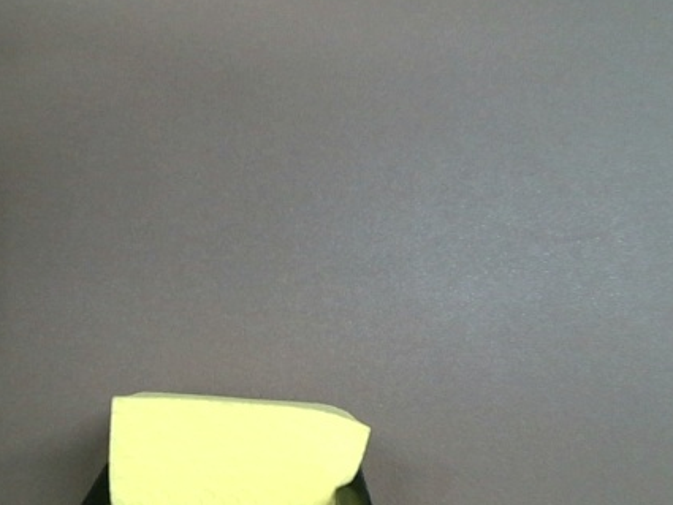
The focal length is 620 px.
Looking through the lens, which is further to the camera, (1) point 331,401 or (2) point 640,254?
(2) point 640,254

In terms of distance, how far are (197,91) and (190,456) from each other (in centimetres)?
14.7

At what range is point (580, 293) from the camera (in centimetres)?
23.4

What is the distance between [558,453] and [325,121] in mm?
145

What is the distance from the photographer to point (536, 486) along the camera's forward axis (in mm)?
214

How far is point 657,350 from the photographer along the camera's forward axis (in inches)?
9.19

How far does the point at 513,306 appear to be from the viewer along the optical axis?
0.751 ft

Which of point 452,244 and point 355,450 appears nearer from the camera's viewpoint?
point 355,450

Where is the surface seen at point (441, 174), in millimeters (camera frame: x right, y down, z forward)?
(39, -29, 237)

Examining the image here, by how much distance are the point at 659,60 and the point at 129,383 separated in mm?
244

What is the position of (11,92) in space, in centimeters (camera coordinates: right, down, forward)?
(-12.2, -6.0, 21.9)

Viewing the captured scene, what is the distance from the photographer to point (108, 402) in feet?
0.649

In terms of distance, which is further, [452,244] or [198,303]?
[452,244]

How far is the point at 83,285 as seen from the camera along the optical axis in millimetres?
206

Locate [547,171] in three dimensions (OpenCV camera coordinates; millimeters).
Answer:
(80, -31, 245)

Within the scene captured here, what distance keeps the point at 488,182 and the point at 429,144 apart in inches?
1.04

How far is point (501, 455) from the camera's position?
21.5cm

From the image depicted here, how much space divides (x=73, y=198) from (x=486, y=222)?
0.152 metres

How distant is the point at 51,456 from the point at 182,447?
88mm

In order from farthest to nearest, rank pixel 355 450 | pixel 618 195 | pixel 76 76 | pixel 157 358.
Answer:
pixel 618 195 → pixel 76 76 → pixel 157 358 → pixel 355 450

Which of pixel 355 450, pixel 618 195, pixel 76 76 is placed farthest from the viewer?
pixel 618 195

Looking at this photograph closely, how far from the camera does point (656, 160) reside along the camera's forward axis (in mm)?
253

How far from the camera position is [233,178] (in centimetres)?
22.4
